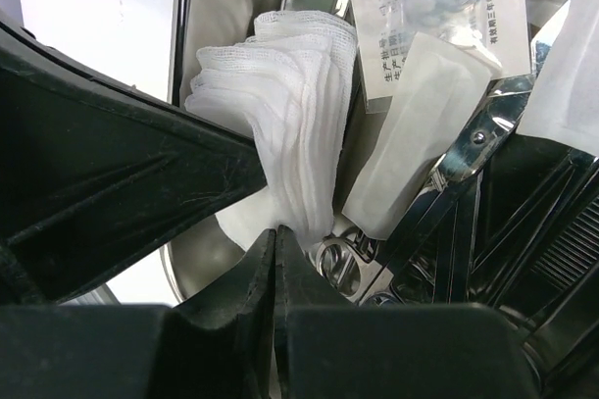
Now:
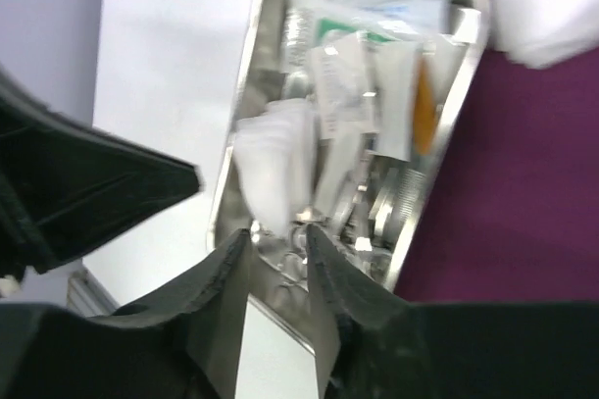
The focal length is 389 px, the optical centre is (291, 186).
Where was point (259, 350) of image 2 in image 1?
hidden
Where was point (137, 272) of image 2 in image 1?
hidden
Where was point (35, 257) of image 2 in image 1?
moved
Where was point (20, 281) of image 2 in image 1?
moved
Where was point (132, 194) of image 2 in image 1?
moved
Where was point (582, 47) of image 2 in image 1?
out of view
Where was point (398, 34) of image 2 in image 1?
out of view
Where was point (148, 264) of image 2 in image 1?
hidden
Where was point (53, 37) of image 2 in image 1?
out of view
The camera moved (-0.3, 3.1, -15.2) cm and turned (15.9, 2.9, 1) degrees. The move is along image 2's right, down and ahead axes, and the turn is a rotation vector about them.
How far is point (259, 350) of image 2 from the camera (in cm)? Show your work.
Match in image 1: hidden, so can't triangulate
Depth by eye ≈ 35.1 cm
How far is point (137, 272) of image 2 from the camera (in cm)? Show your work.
Match in image 1: hidden, so can't triangulate
Depth by eye ≈ 48.4 cm
